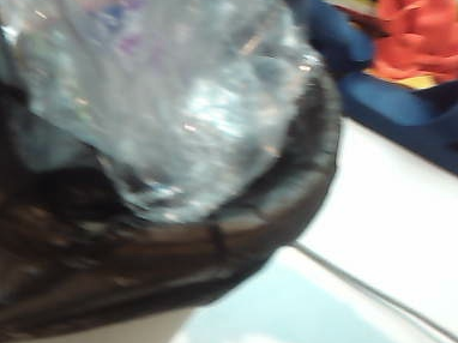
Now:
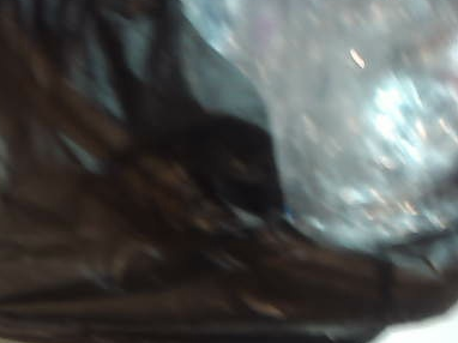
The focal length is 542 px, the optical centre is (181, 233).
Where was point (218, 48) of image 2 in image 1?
[39, 118]
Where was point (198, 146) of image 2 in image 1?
[38, 194]
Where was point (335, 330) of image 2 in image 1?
[201, 277]
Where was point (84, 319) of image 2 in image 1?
[2, 324]
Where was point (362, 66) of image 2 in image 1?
[179, 73]
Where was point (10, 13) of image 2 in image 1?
out of view
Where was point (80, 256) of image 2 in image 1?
out of view
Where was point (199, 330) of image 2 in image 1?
[91, 307]
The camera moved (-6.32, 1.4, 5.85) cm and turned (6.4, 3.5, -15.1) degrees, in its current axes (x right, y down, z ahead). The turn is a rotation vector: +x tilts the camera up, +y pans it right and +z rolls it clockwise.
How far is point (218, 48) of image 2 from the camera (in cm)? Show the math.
Match in image 1: (39, 118)
Lens distortion: small
Corrected for the turn = (39, 118) rotated by (-6.4, -3.5, 15.1) degrees = (34, 141)
Shift in x = 34 − 218 = -184 px
Pixels from centre = 34 − 181 = -147 px
Depth = (focal length × move right − pixels from centre × move ahead) / shift = (542 × (-6.32) − (-147) × 5.85) / (-184) = (-3425.44 − (-859.95)) / (-184) = -2565.49 / (-184) = 13.9 cm
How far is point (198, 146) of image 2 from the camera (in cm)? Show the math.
Match in image 1: (38, 194)
Lens distortion: small
Corrected for the turn = (38, 194) rotated by (-6.4, -3.5, 15.1) degrees = (11, 213)
Shift in x = 11 − 198 = -187 px
Pixels from centre = 11 − 181 = -170 px
Depth = (focal length × move right − pixels from centre × move ahead) / shift = (542 × (-6.32) − (-170) × 5.85) / (-187) = (-3425.44 − (-994.5)) / (-187) = -2430.94 / (-187) = 13.0 cm
